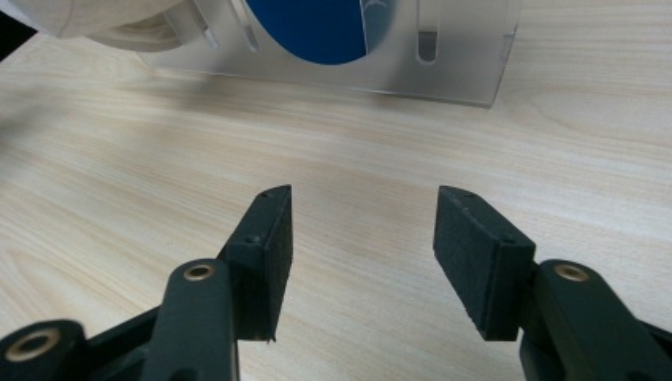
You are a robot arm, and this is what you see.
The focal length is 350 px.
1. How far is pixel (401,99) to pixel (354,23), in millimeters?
Close to 54 mm.
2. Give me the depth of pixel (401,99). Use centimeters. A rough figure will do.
About 21 cm from the camera.
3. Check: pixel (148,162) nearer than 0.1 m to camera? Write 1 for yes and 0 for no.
0
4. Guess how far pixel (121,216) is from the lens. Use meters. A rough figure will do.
0.22 m, roughly.
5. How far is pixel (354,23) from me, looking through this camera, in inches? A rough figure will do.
Approximately 7 in.
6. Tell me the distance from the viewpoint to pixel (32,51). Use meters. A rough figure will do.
Looks like 0.43 m.
